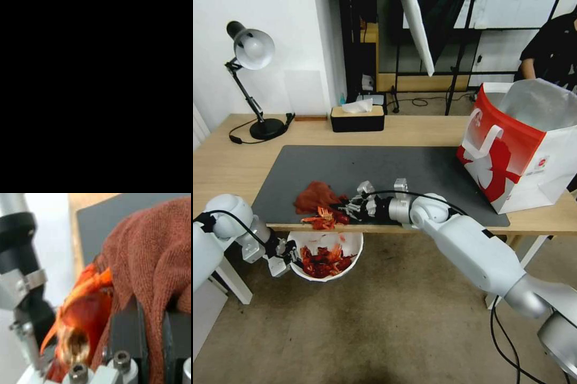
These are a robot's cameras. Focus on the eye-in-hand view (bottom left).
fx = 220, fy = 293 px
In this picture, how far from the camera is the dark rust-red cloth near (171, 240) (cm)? 14.1
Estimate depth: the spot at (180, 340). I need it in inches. 3.7
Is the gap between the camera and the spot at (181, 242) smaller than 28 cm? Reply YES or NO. YES
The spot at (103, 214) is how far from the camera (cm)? 32.4
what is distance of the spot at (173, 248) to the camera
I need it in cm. 13.0
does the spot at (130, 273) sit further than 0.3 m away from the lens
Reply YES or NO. NO
